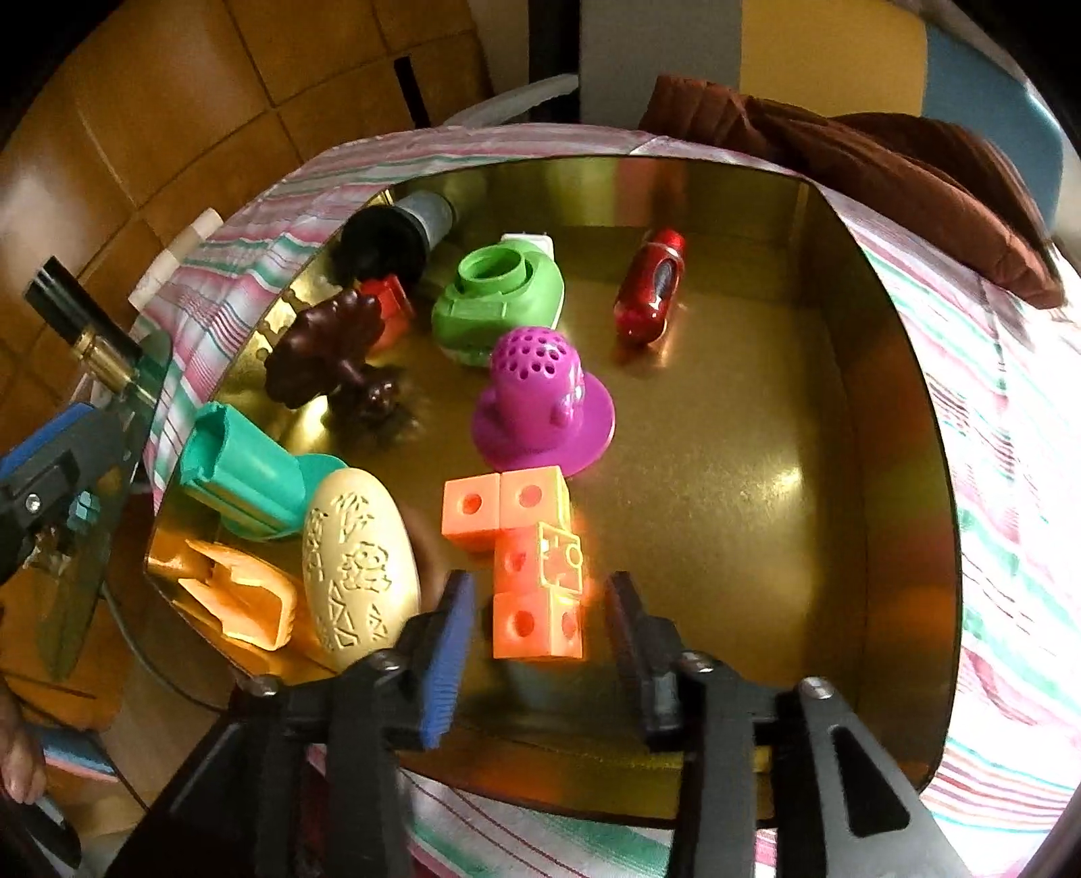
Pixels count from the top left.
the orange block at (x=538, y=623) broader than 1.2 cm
yes
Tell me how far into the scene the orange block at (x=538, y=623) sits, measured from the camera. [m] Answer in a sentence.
In camera coordinates, the orange block at (x=538, y=623) has a depth of 0.110 m.
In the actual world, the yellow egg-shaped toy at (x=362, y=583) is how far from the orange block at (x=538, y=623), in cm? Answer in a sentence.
The actual distance between the yellow egg-shaped toy at (x=362, y=583) and the orange block at (x=538, y=623) is close to 5.5 cm.
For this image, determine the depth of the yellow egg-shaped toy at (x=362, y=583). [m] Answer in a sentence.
The camera is separated from the yellow egg-shaped toy at (x=362, y=583) by 0.117 m.
